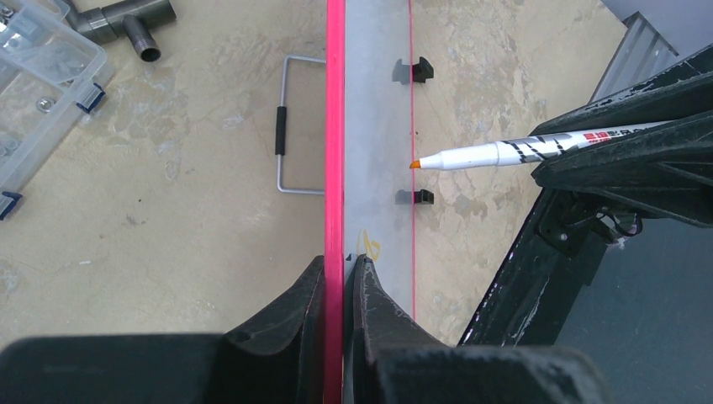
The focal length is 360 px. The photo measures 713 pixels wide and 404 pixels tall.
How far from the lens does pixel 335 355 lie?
105 millimetres

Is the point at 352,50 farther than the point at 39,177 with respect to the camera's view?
No

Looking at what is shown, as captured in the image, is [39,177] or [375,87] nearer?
[375,87]

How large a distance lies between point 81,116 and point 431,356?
419 millimetres

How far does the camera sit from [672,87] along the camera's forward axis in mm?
121

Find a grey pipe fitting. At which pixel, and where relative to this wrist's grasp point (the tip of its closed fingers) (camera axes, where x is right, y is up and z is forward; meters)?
(127, 20), offset (-0.214, 0.199, 0.189)

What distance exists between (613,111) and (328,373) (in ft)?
0.44

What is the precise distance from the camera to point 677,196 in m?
0.14

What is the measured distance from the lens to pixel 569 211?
469 mm

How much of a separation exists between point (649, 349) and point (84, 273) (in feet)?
2.28

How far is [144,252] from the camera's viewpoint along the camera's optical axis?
345mm

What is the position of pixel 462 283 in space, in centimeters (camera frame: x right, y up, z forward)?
(12.1, -9.4, 43.8)

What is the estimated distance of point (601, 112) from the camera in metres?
0.13

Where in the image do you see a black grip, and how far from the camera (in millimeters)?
(282, 139), 386 millimeters

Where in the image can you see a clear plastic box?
(34, 76)

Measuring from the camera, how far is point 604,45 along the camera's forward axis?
0.54m

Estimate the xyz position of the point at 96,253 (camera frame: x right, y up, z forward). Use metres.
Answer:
(-0.249, -0.045, 0.334)

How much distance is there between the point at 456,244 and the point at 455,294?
0.195ft

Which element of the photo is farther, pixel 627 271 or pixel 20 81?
pixel 627 271

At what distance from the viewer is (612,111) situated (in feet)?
0.43
